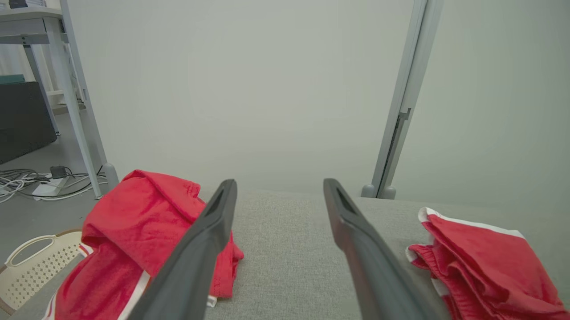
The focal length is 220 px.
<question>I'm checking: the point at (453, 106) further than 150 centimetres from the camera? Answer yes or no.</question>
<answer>No.</answer>
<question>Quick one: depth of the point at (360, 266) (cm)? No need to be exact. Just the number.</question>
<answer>7</answer>
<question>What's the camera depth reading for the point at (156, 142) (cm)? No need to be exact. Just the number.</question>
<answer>76</answer>
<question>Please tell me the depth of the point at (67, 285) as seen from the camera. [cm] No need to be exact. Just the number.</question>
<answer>20</answer>
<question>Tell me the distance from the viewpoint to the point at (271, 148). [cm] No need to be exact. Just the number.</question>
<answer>74</answer>
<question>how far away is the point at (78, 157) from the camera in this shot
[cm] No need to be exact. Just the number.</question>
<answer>141</answer>
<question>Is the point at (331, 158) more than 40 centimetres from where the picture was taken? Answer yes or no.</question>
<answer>Yes.</answer>
